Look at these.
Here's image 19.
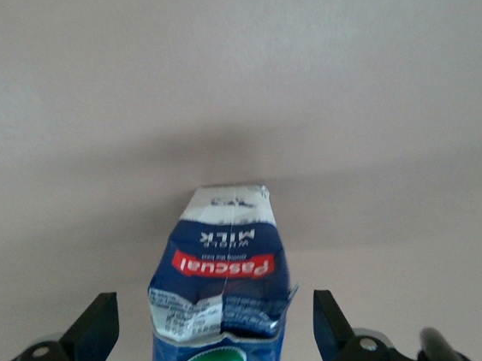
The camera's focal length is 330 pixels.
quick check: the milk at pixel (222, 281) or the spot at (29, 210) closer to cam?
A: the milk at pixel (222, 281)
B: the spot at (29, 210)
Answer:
A
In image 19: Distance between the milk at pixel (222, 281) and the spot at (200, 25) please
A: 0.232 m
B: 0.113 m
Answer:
A
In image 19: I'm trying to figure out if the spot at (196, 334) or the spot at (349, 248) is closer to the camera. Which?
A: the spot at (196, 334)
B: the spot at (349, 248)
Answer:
A
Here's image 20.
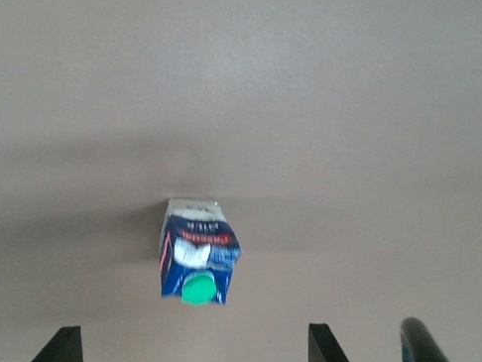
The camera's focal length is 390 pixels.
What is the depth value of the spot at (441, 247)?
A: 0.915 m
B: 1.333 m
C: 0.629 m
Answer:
C
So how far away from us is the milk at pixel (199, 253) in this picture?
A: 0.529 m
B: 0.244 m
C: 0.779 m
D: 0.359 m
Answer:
D
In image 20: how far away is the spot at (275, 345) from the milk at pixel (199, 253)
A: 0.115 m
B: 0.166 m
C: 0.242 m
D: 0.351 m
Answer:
D
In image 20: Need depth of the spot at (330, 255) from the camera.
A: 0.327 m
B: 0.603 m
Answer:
B
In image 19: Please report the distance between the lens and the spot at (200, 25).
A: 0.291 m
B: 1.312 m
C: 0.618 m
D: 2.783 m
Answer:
A
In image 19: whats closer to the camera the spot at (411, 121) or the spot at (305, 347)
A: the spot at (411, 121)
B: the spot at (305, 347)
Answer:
A
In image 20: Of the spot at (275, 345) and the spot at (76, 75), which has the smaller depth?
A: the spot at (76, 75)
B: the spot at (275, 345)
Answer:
A
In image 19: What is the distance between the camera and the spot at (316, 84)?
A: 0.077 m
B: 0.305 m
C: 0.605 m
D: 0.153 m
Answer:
B
